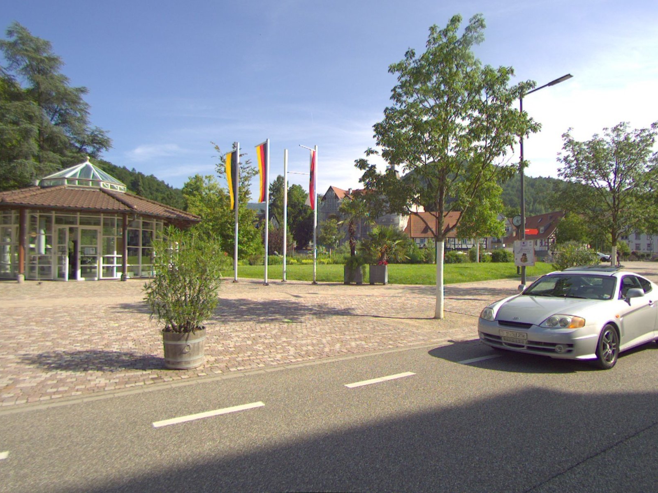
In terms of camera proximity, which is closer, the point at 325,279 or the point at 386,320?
the point at 386,320

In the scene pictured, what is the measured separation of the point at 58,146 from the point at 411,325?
3851cm

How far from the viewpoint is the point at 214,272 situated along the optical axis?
5.83m

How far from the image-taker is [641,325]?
21.4 feet

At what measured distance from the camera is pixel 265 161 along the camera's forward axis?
20.4 m

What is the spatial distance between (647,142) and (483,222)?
2205cm

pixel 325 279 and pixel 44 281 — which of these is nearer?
pixel 44 281

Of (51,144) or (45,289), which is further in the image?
(51,144)

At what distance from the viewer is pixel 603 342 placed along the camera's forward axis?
5.74 m

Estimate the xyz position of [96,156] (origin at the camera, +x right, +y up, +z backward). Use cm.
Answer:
(-2254, 835, -3877)

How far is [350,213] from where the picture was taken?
2101 centimetres

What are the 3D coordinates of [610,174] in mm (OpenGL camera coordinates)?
(10849, 2673, -15878)

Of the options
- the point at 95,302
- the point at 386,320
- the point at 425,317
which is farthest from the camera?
the point at 95,302

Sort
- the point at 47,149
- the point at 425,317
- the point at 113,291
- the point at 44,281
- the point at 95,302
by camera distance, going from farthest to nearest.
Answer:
1. the point at 47,149
2. the point at 44,281
3. the point at 113,291
4. the point at 95,302
5. the point at 425,317

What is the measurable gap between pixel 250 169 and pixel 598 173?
881 inches

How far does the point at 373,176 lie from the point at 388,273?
1185cm

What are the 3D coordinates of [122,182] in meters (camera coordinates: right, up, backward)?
(-12.03, 3.60, -23.36)

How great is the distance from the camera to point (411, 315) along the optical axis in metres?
10.2

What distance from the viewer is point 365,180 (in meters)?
10.2

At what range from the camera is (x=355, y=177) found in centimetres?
1141

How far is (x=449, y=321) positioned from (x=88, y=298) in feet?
32.7

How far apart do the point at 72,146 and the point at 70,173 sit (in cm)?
1899

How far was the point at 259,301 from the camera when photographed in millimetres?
11954
